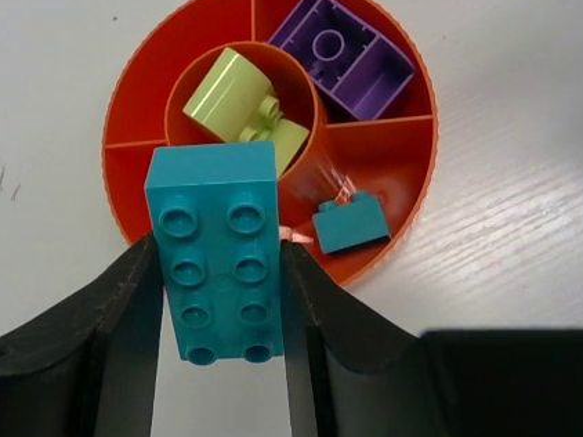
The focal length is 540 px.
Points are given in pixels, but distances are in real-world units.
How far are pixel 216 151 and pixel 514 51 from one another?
0.756 feet

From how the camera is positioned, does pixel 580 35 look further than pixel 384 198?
Yes

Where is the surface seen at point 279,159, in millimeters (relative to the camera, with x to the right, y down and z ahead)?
(-5, -24, 224)

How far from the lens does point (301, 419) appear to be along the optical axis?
98 millimetres

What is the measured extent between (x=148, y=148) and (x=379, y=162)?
106 mm

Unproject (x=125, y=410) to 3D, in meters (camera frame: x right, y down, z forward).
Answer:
(-0.030, 0.035, 0.098)

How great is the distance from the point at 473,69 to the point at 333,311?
0.255 m

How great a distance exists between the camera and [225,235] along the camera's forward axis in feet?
0.448

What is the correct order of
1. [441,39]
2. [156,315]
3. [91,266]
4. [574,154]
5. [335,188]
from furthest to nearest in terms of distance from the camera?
1. [91,266]
2. [441,39]
3. [574,154]
4. [335,188]
5. [156,315]

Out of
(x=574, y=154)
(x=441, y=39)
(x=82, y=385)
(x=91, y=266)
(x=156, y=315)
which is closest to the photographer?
(x=82, y=385)

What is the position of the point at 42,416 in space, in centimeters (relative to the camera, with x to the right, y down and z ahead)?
(-2.8, 2.2, 5.9)

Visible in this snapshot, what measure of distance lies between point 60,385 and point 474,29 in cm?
30.7

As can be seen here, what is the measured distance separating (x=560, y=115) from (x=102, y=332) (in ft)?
0.927

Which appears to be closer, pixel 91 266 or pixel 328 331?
pixel 328 331

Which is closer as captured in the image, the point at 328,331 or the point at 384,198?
the point at 328,331

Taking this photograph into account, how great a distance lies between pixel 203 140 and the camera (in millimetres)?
228

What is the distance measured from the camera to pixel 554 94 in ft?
0.977

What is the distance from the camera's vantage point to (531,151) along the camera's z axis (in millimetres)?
297

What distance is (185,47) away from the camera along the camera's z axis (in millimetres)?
259

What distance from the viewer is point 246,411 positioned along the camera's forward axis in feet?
1.017

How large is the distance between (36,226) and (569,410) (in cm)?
37.3

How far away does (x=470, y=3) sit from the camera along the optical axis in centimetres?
31.3

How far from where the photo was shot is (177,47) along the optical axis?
10.12 inches
